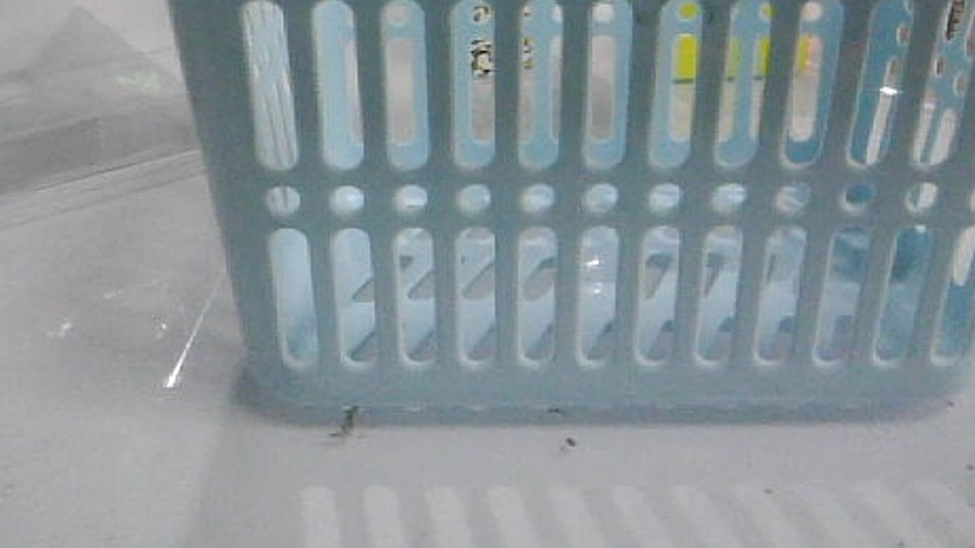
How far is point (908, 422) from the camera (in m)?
0.353
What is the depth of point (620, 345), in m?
0.335
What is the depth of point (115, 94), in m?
0.631
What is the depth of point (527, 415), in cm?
35.9
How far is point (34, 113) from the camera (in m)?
0.605
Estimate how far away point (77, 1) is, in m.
0.801
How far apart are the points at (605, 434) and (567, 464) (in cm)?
2.0
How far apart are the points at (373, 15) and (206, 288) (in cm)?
19.8
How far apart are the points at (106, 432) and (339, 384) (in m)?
0.084
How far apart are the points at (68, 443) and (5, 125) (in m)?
0.298
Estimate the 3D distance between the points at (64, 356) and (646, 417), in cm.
21.8
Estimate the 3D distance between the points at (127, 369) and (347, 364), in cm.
9.9
